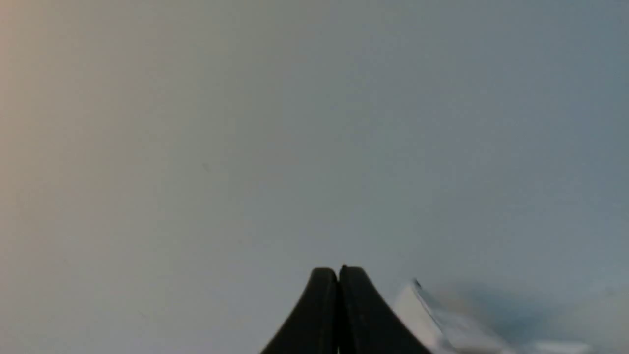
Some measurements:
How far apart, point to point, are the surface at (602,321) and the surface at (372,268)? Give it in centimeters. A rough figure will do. Roughly 24 cm
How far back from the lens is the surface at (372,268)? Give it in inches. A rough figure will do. Roughly 18 in
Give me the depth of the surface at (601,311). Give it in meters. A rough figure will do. Roughly 0.46 m
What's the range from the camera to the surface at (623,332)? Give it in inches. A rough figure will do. Roughly 17 in
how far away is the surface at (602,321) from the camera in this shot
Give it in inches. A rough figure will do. Roughly 18 in
